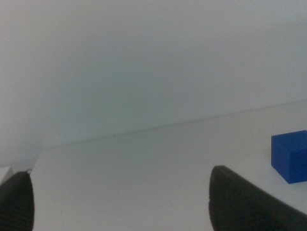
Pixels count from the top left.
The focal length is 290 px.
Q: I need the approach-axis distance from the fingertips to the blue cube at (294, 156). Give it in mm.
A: Roughly 230 mm ahead of the tips.
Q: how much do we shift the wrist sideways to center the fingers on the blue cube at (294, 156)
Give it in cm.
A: Should be 23.4 cm right.
